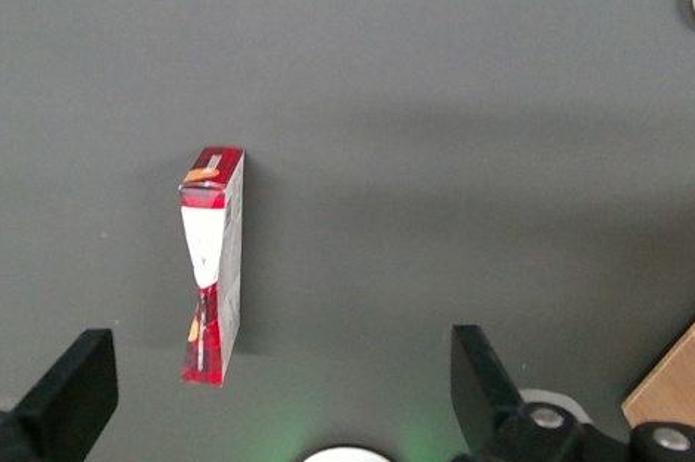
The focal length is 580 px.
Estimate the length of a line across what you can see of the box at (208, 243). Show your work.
Real size ≈ 22.9 cm
Edges: (206, 384), (211, 147)
Apparent size = sqrt((211 - 206)^2 + (384 - 147)^2) = 237 px
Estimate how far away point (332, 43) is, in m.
0.542
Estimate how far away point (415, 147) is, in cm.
56.8
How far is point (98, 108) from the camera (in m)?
0.579
